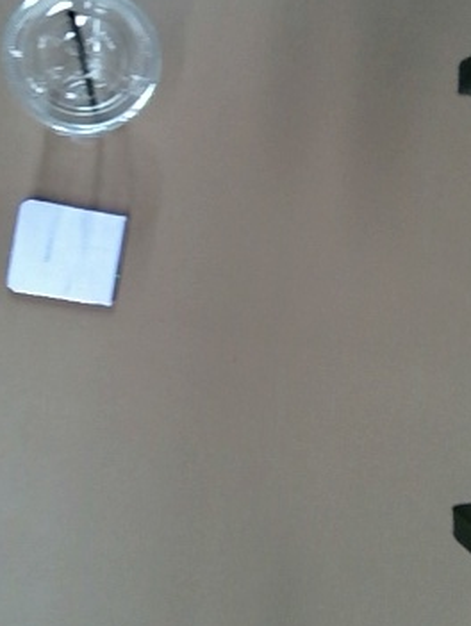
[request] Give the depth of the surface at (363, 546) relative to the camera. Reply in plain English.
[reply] Close to 63.6 centimetres.
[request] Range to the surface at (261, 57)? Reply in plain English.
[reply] About 59.2 centimetres.
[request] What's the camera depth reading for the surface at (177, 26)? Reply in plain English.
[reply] Somewhere near 57.5 centimetres.
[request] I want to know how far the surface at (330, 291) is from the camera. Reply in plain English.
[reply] It's roughly 61.6 centimetres from the lens.
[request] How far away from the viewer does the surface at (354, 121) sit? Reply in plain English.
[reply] I'd say 61.2 centimetres.
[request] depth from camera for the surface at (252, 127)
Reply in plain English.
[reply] I'd say 59.4 centimetres.
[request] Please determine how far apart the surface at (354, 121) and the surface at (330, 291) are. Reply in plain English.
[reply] Estimated: 15.4 centimetres.
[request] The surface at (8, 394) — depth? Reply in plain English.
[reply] Its depth is about 56.4 centimetres.
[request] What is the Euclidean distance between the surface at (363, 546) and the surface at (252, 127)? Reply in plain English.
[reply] Around 38.4 centimetres.
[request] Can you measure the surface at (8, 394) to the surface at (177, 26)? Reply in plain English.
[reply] I get 34.1 centimetres.
